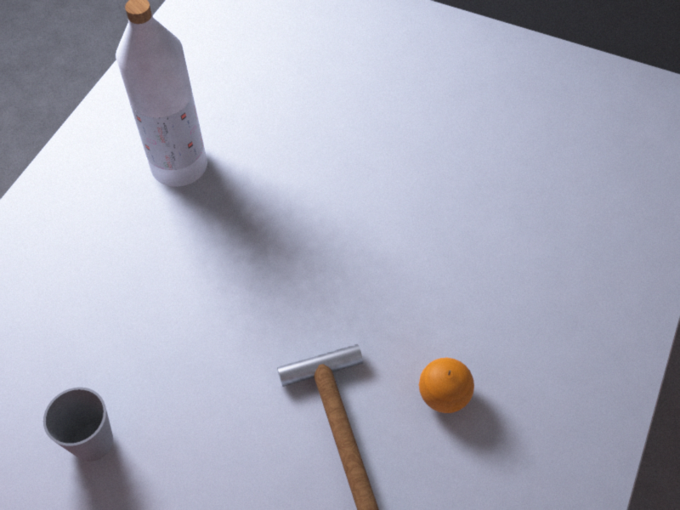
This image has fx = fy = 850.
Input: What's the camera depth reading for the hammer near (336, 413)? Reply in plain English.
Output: Seen from the camera, the hammer near (336, 413) lies at a depth of 1.069 metres.
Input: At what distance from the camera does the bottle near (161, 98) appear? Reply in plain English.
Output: The distance from the camera to the bottle near (161, 98) is 1.136 metres.
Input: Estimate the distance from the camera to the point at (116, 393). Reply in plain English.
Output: The distance between the lens and the point at (116, 393) is 1.113 metres.
